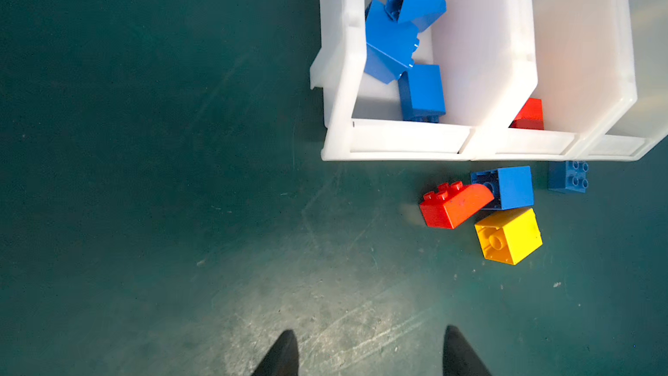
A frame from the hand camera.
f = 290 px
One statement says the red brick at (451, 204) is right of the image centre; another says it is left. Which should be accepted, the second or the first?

the first

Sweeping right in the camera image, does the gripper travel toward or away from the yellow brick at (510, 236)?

toward

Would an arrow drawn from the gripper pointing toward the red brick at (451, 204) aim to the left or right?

right

